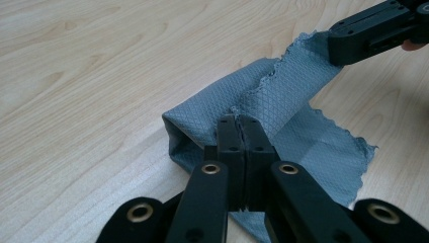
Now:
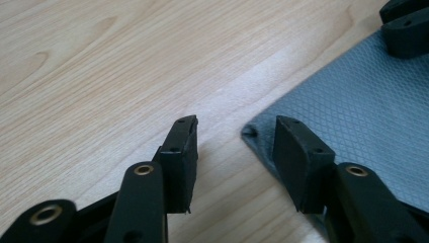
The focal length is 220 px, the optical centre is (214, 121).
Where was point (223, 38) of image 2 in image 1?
[152, 86]
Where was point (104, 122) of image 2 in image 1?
[55, 155]
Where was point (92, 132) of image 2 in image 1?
[44, 164]
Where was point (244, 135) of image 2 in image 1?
[173, 153]
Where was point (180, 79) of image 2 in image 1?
[119, 117]
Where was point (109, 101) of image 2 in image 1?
[59, 139]
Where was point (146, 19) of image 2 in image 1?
[90, 73]
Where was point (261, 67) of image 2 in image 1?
hidden
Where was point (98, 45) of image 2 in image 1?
[47, 94]
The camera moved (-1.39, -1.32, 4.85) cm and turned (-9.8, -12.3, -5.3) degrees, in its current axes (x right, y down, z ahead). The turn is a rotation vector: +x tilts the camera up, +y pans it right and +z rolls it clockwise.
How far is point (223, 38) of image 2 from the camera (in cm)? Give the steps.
Same point in image 1: (152, 86)
Lens distortion: small
With the camera's turn undone = (152, 86) rotated by (9.8, 12.3, 5.3) degrees = (204, 44)
Disparity in x = 204 - 223 = -19 px
Pixels from centre = 204 - 214 = -10 px
Depth = (focal length · move right - pixels from centre · move ahead) / disparity = (220 · (-1.39) - (-10) · 4.85) / (-19) = (-305.8 - (-48.5)) / (-19) = -257.3 / (-19) = 13.5 cm
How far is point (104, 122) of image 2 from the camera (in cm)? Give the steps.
Same point in image 1: (55, 155)
Lens distortion: small
With the camera's turn undone = (55, 155) rotated by (9.8, 12.3, 5.3) degrees = (118, 104)
Disparity in y = 104 - 122 = -18 px
Pixels from centre = 104 - 121 = -17 px
Depth = (focal length · move down - pixels from centre · move ahead) / disparity = (220 · (-1.32) - (-17) · 4.85) / (-18) = (-290.4 - (-82.45)) / (-18) = -207.95 / (-18) = 11.6 cm
